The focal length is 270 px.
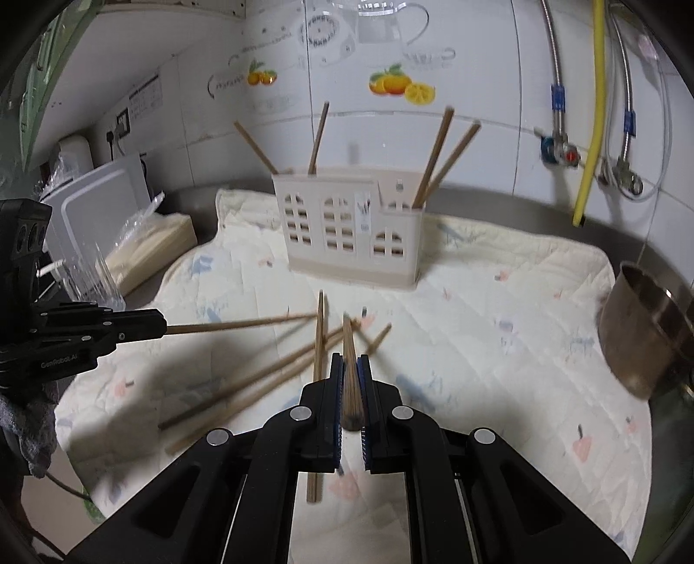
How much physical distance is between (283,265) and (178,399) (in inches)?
9.96

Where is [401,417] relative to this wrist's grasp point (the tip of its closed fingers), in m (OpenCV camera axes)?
(0.016, 0.001, -0.054)

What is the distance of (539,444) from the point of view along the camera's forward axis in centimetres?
15.4

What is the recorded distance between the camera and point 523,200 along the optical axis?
322mm

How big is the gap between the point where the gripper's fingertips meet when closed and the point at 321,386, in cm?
3.6

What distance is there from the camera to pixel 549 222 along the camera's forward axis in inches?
12.51

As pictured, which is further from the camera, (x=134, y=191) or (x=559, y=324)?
(x=134, y=191)

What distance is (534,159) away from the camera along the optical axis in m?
0.29

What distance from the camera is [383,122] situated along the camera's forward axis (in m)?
0.35

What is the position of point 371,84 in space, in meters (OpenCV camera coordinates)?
(0.038, -0.321, 0.313)

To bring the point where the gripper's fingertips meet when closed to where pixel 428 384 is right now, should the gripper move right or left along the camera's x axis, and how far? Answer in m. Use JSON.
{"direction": "right", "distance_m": 0.073}

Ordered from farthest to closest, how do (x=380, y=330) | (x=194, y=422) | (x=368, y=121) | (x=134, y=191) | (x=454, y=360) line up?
(x=134, y=191)
(x=368, y=121)
(x=380, y=330)
(x=454, y=360)
(x=194, y=422)

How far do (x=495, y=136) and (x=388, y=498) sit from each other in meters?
0.45

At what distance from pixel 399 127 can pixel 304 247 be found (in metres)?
0.24

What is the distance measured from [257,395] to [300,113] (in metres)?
0.43

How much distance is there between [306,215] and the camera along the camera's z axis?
12.92 inches

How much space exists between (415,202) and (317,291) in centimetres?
16.8

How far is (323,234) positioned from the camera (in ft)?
1.10

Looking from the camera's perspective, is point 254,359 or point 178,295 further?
point 178,295

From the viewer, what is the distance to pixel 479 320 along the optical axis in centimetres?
28.7

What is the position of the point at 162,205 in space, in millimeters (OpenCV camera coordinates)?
(-490, -240, 562)

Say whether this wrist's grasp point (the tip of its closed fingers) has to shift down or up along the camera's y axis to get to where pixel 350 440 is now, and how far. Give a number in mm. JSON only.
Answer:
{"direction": "down", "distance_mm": 77}

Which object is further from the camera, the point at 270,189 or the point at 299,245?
the point at 270,189

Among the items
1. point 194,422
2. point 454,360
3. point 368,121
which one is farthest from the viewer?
point 368,121

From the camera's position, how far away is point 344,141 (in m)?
0.39

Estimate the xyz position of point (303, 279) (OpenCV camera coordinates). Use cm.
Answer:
(-6.1, -2.2, 37.5)

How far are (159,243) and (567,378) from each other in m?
0.69
